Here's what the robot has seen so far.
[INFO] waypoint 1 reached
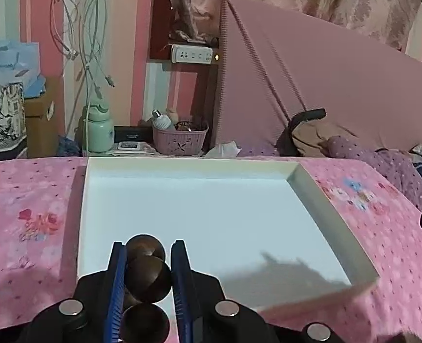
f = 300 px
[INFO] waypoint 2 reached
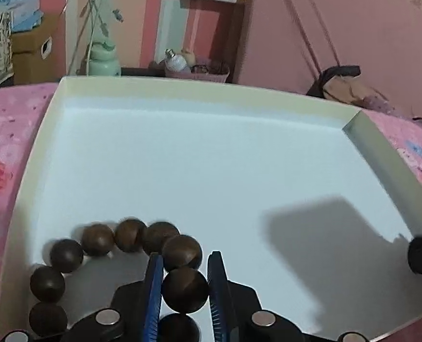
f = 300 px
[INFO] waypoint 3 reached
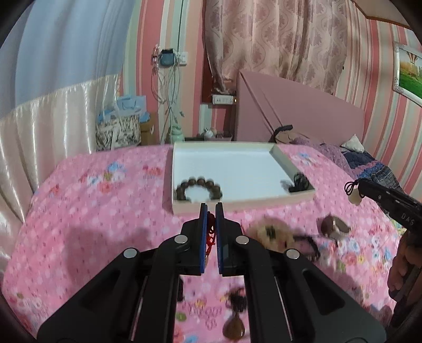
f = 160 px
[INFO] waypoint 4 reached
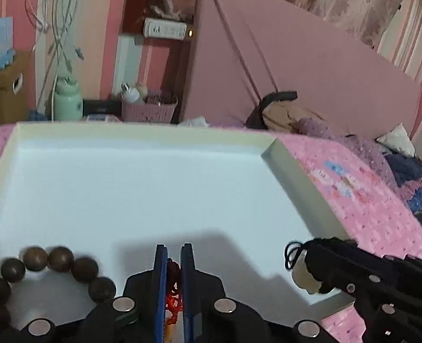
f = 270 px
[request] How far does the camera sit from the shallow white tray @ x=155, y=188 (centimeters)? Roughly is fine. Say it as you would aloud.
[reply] twenty-six centimetres
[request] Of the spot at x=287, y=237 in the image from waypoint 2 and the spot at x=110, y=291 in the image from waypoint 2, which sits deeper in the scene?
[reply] the spot at x=287, y=237 in the image from waypoint 2
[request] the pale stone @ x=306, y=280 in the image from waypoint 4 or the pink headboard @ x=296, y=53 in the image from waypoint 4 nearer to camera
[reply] the pale stone
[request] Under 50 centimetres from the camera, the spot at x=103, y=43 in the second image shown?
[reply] no
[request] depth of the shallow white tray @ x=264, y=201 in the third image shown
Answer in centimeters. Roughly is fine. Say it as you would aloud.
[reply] thirty-one centimetres
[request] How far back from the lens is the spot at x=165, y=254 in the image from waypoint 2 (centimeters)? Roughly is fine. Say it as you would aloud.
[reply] fourteen centimetres
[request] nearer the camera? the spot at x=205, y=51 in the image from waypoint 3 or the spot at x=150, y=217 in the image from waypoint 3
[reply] the spot at x=150, y=217 in the image from waypoint 3
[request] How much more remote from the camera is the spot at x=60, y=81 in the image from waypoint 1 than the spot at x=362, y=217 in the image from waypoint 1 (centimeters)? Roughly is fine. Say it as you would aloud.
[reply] forty-eight centimetres
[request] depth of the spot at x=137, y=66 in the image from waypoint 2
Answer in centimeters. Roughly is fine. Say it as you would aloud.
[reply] ninety-one centimetres
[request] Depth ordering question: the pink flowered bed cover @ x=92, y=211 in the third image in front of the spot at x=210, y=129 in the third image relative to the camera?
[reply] yes
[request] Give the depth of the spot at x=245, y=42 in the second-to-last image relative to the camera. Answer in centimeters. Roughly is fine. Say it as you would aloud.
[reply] eighty-two centimetres
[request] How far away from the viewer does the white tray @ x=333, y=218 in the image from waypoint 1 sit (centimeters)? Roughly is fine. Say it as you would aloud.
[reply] thirty-nine centimetres
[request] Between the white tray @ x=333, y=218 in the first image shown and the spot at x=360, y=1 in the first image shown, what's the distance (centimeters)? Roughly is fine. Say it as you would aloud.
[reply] one hundred twenty-two centimetres
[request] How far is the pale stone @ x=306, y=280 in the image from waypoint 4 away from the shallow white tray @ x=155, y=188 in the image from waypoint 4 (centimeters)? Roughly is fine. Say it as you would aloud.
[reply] seventeen centimetres
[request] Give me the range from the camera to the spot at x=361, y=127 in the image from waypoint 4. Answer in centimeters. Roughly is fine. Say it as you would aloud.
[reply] one hundred forty-two centimetres
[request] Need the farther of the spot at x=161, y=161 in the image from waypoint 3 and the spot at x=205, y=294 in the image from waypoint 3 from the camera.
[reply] the spot at x=161, y=161 in the image from waypoint 3
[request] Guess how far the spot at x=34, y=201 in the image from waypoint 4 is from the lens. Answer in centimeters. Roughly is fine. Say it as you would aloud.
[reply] twenty centimetres
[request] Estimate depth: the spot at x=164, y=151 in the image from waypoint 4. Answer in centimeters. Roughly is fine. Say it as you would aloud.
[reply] thirty-one centimetres
